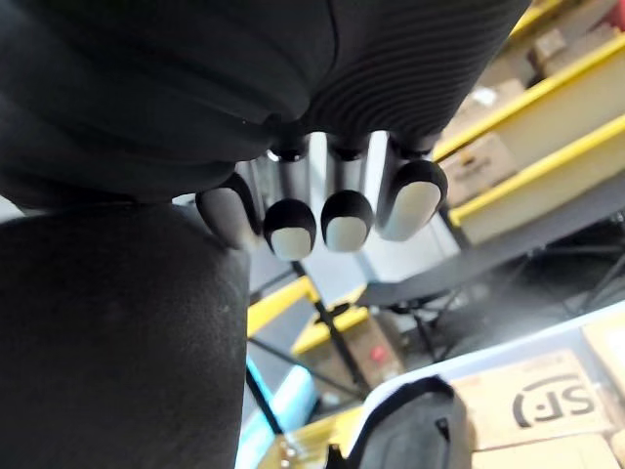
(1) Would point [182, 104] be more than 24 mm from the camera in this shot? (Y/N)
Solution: Y
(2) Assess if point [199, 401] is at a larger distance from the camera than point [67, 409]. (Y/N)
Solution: Y
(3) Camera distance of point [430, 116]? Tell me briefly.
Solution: Looks like 75 mm.
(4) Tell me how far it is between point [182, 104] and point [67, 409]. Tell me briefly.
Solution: Approximately 61 mm.
